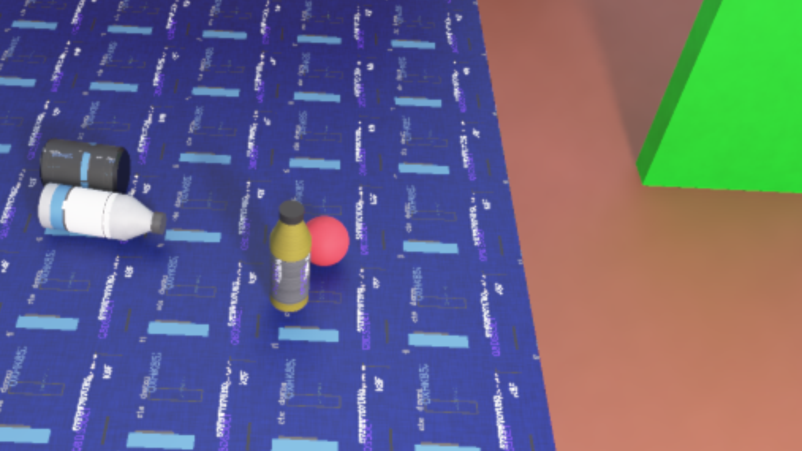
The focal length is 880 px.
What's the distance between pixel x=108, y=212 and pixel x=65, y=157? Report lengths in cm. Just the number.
11.6
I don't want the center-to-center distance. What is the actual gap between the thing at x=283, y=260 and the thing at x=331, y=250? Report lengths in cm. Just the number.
2.6
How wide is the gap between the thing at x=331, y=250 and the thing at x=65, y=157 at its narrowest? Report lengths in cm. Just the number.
26.7
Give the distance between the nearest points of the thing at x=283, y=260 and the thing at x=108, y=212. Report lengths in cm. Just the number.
16.9
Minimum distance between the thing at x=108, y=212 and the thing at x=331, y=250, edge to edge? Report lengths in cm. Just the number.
18.6
